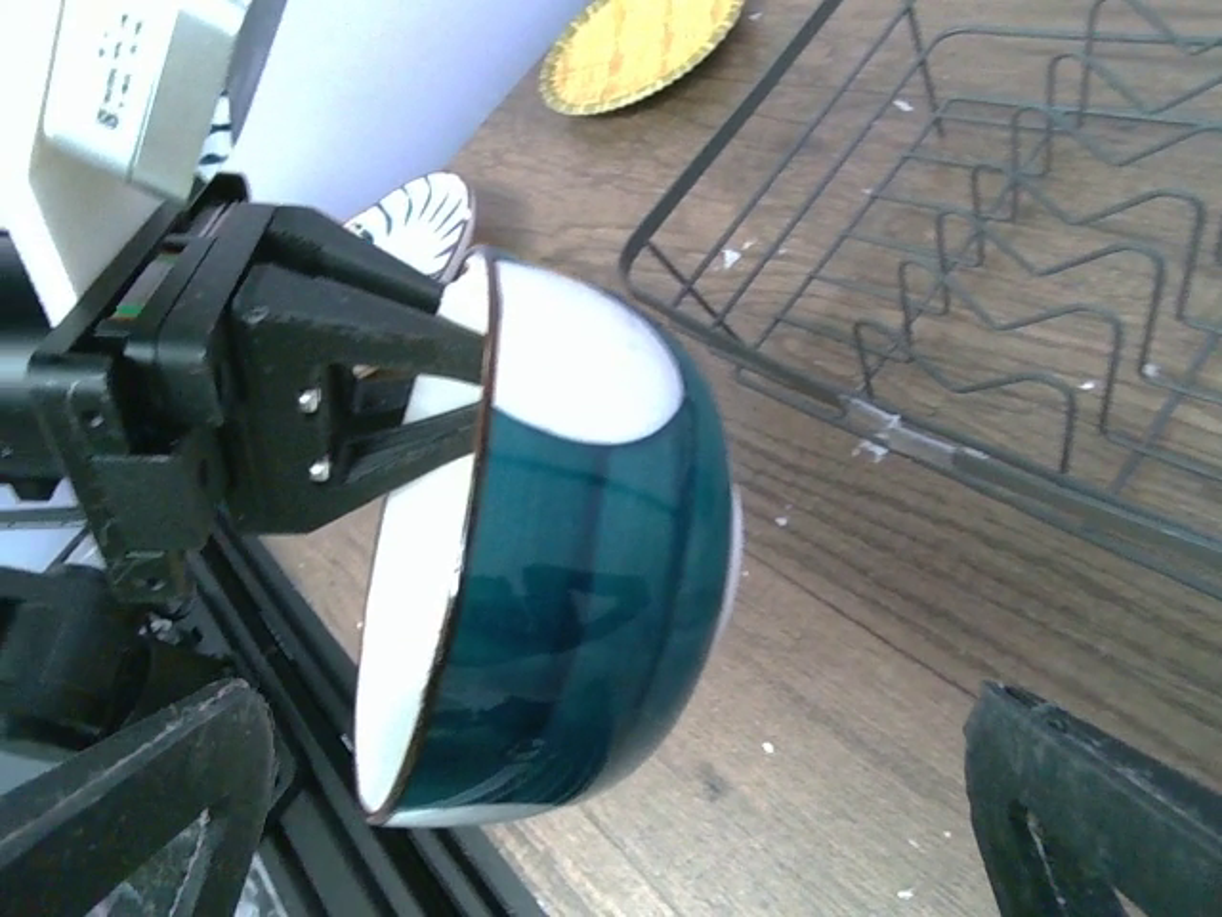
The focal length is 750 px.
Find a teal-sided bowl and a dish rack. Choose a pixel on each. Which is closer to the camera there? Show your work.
Teal-sided bowl: at (554, 583), depth: about 10.8 cm
Dish rack: at (944, 237), depth: about 38.9 cm
Compare the depths: 10.8 < 38.9
Closer: teal-sided bowl
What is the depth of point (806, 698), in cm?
31.0
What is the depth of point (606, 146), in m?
0.58
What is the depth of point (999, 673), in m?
0.28
